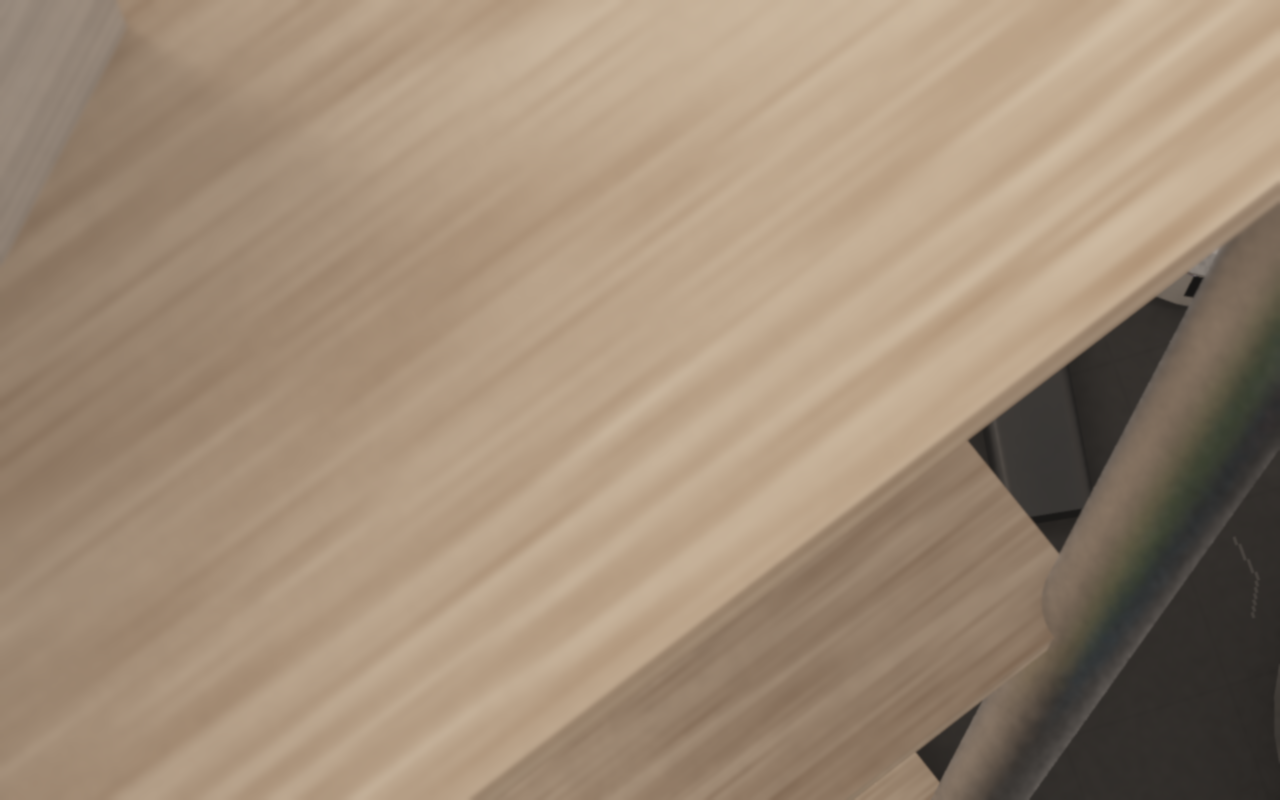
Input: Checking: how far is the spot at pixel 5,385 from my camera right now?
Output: The spot at pixel 5,385 sits about 13.1 in away.
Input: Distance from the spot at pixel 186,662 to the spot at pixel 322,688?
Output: 0.4 in
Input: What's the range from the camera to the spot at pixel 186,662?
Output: Approximately 12.9 in.
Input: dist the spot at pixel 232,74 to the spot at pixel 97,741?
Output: Straight line: 2.3 in.
